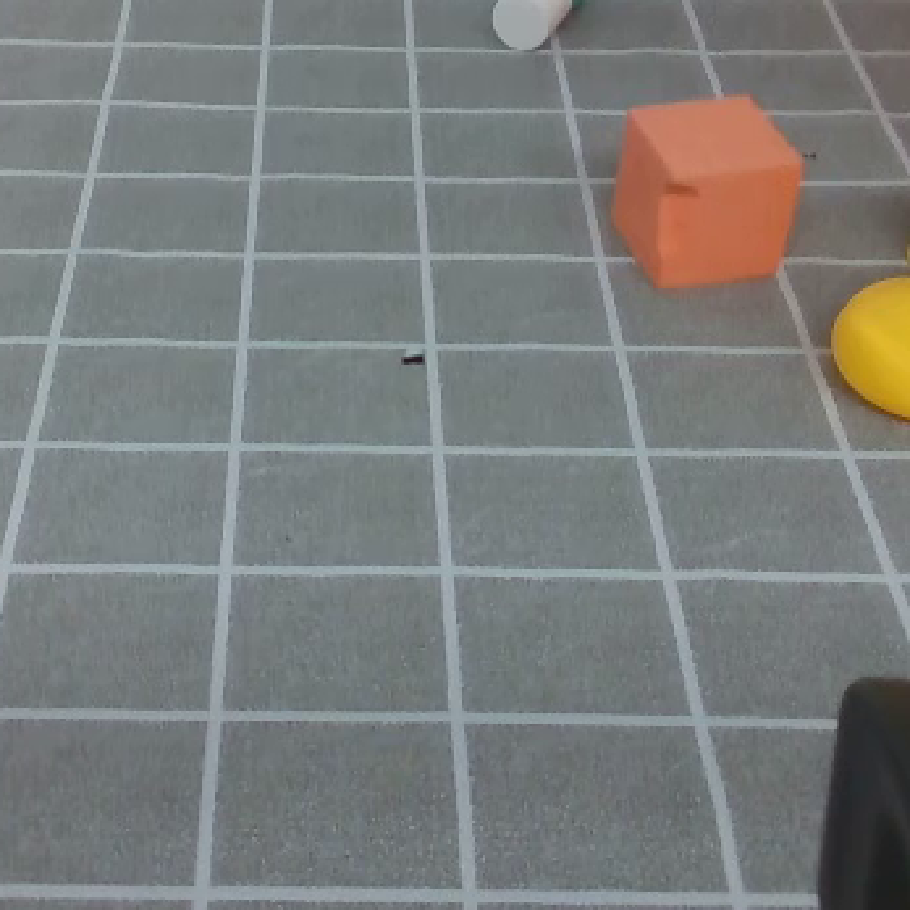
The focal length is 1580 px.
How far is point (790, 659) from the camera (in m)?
0.333
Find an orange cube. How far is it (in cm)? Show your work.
Position in the image: (706, 174)
Edge pixels: (708, 100), (708, 284)
Span in the image = 284 - 100 = 184 px
Physical span ≈ 5.0 cm
Depth = focal length × physical span / span in the image = 1580 × 5.0 / 184 = 42.9 cm
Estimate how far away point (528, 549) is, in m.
0.355
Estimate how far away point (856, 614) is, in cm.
34.3
